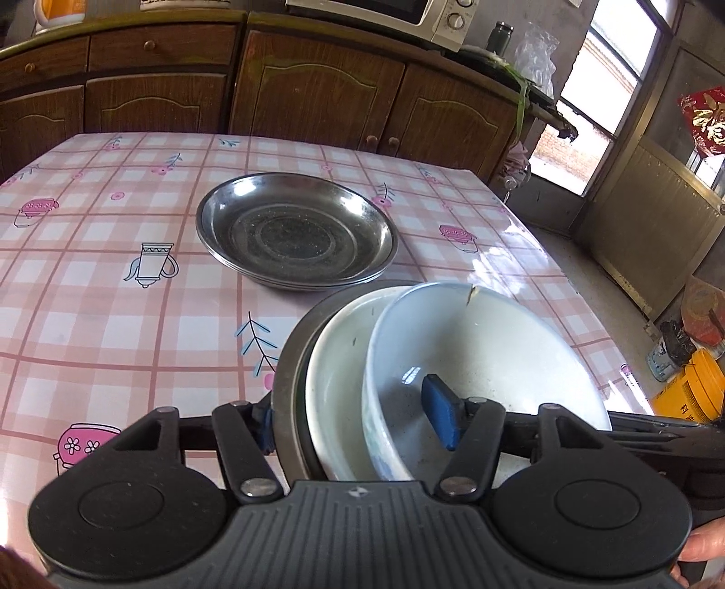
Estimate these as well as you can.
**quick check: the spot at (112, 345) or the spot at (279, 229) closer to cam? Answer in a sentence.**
Of the spot at (112, 345) and the spot at (279, 229), the one in front from the camera's view is the spot at (112, 345).

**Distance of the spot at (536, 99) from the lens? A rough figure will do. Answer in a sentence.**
From the viewpoint of this photo, the spot at (536, 99) is 30 inches away.

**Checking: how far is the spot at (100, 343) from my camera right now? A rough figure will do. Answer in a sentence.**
The camera is separated from the spot at (100, 343) by 8 inches.

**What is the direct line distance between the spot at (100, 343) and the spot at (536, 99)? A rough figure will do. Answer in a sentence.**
distance from the spot at (100, 343) to the spot at (536, 99) is roughly 44 inches

